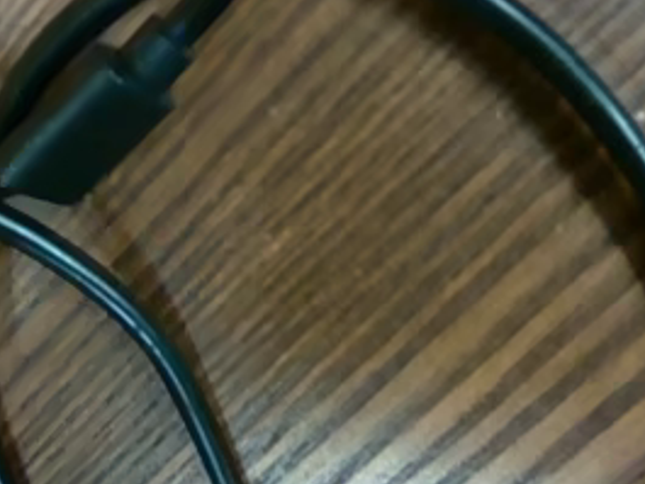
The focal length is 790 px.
the black plug at pixel column 103, row 108 range from camera: 3.0 inches.
